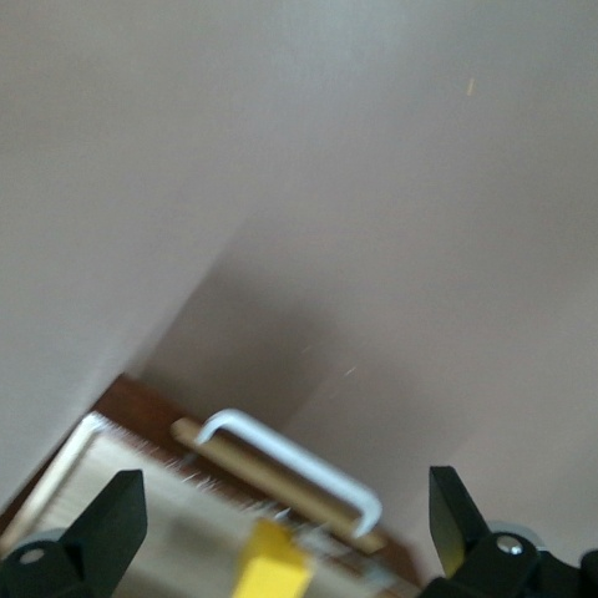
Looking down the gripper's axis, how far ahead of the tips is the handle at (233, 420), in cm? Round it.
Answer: Something like 21 cm.
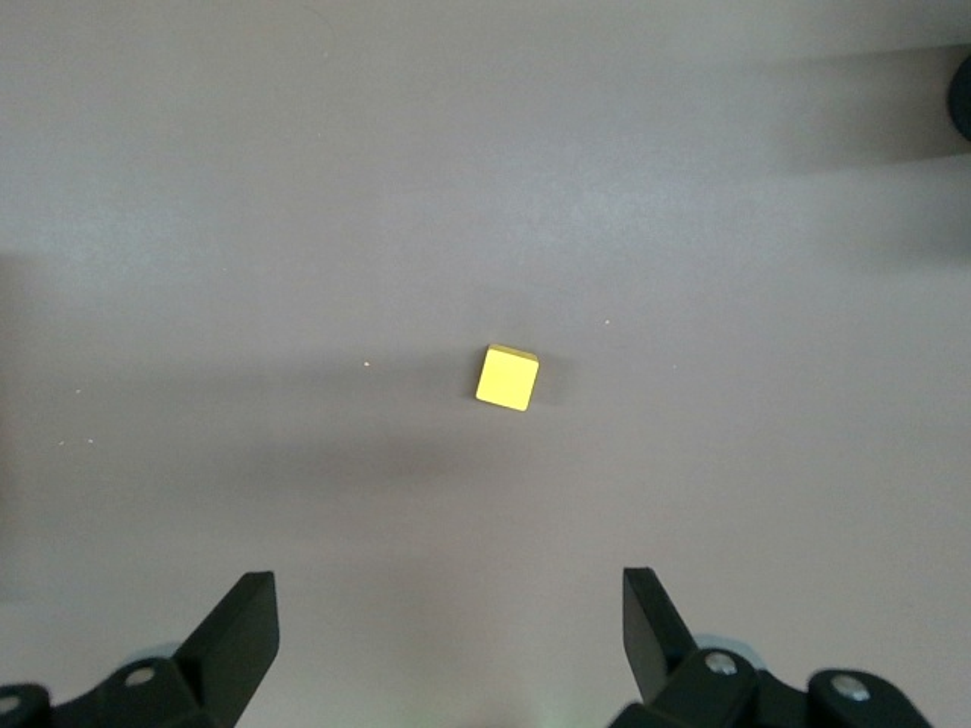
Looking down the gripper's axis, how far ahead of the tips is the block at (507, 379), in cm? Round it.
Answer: Something like 40 cm.
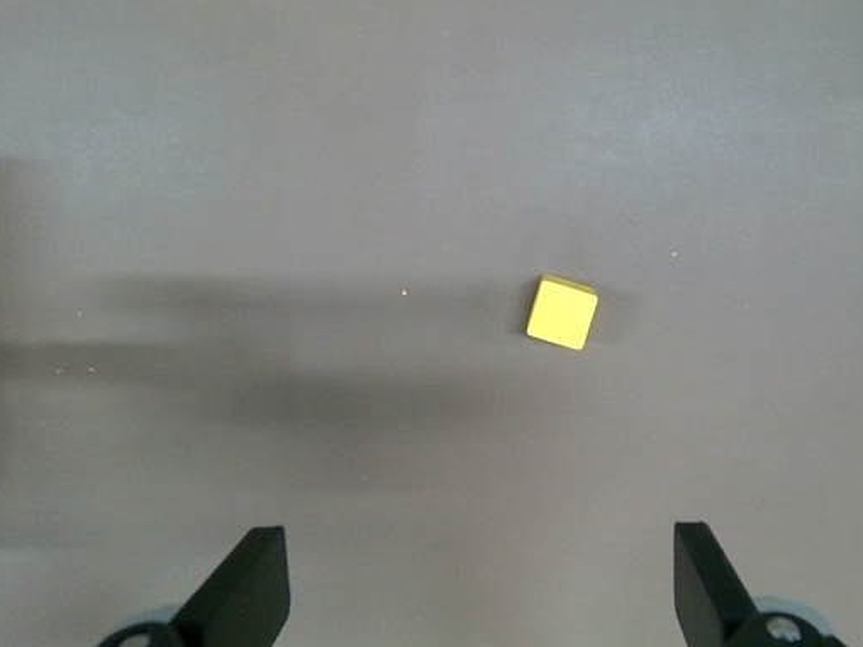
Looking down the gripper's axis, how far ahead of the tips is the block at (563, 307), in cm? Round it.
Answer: Something like 40 cm.
